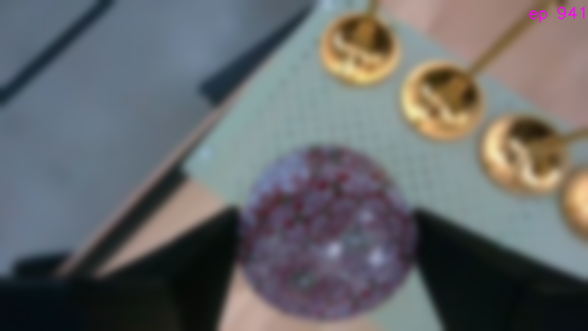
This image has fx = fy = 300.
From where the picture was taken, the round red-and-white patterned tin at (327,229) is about 9.7 cm away.
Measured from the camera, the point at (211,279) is 7.9 cm away.
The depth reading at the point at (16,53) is 137.8 cm.
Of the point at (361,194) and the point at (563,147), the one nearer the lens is the point at (361,194).
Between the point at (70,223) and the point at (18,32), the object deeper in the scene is the point at (18,32).
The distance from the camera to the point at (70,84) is 133.9 cm.
